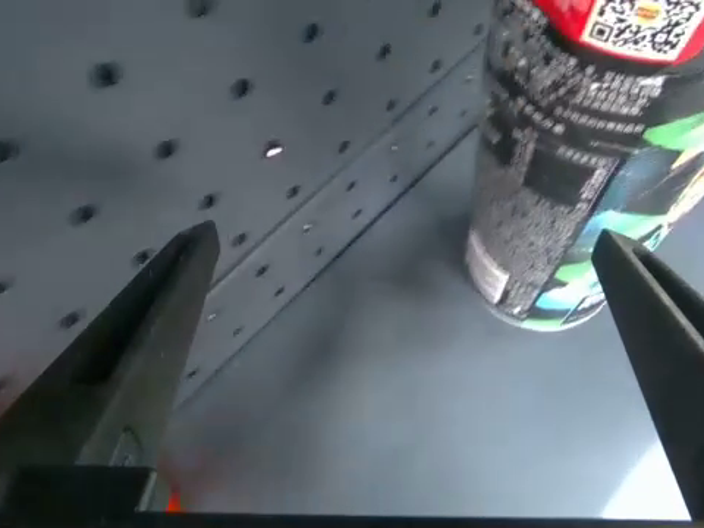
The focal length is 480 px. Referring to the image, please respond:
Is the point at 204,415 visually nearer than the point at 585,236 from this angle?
No

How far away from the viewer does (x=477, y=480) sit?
18.7cm

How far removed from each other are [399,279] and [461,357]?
4.5cm

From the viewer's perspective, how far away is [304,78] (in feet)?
0.486

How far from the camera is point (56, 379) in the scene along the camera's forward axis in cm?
7.8

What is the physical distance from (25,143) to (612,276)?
13.3 cm

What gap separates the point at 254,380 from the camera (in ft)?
0.696

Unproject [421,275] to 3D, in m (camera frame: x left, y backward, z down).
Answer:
(-0.033, -0.225, 0.005)

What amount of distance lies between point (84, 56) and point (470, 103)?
0.183m

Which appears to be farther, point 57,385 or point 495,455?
point 495,455

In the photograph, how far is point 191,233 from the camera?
11.7 centimetres

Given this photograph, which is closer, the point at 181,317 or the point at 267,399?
the point at 181,317

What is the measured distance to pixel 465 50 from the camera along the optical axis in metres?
0.205

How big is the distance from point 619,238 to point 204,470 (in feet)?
0.579

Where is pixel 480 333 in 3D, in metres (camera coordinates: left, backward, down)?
(-0.057, -0.210, 0.031)

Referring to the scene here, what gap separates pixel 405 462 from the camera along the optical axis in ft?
0.634

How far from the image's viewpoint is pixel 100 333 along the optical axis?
0.088 m

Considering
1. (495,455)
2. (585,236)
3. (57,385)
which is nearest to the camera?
(57,385)

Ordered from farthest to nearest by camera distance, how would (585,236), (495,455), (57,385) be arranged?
(495,455) > (585,236) > (57,385)

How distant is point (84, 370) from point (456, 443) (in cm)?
15.2

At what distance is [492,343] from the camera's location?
0.207m

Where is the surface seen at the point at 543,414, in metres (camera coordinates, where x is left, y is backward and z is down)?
(-0.078, -0.193, 0.061)

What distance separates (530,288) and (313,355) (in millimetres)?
97
